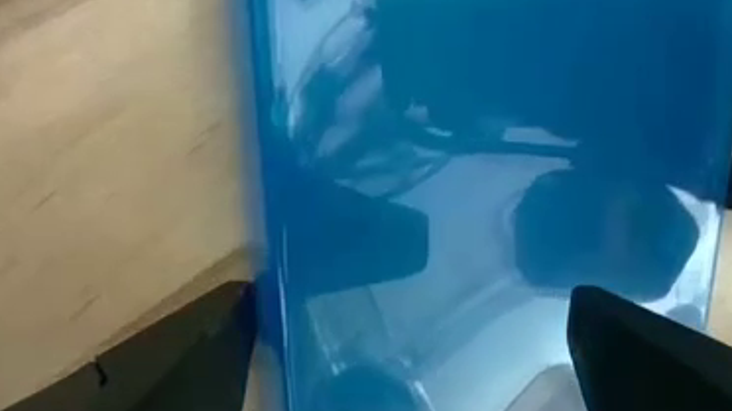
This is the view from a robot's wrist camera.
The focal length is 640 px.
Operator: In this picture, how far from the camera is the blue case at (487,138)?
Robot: 12.3 cm
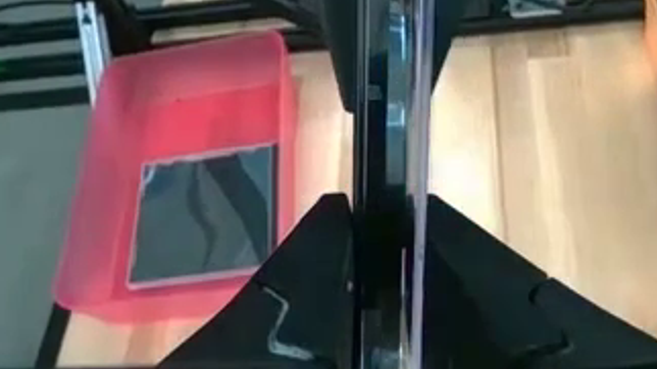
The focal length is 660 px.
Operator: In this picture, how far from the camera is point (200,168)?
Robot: 63.0 cm
